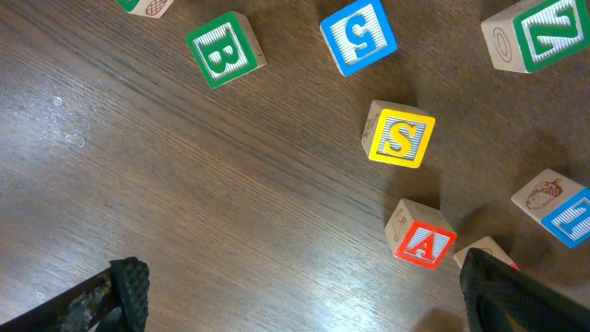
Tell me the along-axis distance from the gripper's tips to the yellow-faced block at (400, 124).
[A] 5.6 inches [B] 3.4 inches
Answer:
[B] 3.4 inches
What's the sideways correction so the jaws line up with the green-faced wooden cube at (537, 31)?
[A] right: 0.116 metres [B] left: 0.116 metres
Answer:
[A] right: 0.116 metres
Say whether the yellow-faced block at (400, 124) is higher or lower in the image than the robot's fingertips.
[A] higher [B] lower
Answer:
[A] higher
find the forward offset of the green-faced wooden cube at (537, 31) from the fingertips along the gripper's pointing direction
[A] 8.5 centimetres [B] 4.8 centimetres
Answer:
[A] 8.5 centimetres
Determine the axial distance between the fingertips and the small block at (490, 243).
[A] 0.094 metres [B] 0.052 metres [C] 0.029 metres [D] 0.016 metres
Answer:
[A] 0.094 metres
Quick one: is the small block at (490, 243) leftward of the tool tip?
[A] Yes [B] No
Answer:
[B] No
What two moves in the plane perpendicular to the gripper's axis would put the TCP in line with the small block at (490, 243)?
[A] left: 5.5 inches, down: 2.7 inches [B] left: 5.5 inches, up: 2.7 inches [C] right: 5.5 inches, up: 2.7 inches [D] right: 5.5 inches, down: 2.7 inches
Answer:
[D] right: 5.5 inches, down: 2.7 inches
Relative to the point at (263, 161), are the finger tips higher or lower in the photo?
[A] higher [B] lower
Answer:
[B] lower
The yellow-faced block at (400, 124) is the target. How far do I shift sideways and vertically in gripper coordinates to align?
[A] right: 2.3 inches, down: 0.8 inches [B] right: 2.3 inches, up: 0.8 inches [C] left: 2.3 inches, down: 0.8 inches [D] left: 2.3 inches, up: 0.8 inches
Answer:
[B] right: 2.3 inches, up: 0.8 inches
